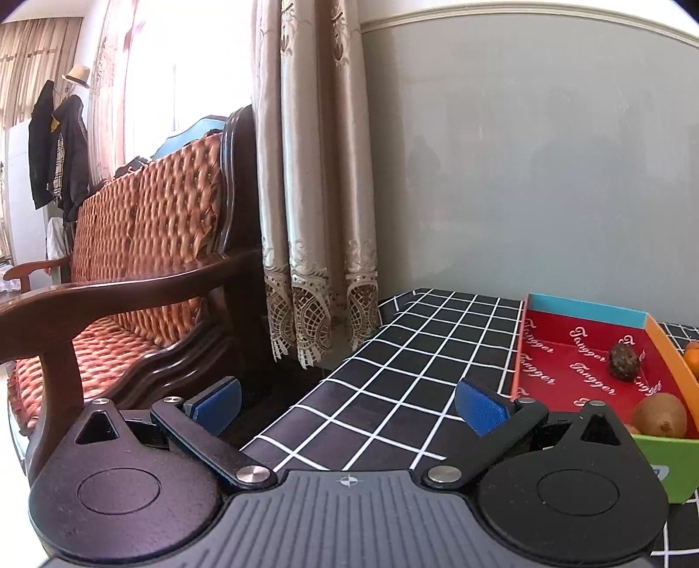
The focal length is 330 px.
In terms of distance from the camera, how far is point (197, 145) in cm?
64.5

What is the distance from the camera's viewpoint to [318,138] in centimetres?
49.6

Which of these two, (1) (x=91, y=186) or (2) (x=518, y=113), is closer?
(2) (x=518, y=113)

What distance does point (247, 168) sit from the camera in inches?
23.76

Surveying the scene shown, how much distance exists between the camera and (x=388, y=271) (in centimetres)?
64.7

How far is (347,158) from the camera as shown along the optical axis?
1.727 ft

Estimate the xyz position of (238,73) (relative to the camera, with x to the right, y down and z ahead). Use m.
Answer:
(-0.346, -0.709, 0.787)

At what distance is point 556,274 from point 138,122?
5.683 feet

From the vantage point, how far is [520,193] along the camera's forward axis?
474mm

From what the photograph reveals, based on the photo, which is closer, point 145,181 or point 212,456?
point 212,456

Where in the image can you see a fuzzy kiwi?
(659, 414)

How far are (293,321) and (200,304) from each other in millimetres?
208

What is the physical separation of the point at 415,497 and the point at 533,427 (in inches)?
1.71

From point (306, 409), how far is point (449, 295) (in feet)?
1.129

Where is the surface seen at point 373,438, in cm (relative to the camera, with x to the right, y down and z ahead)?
(1.8, 10.1, 22.6)

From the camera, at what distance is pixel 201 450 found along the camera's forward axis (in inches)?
2.61

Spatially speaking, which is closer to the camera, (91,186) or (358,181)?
(358,181)

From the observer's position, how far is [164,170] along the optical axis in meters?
0.726
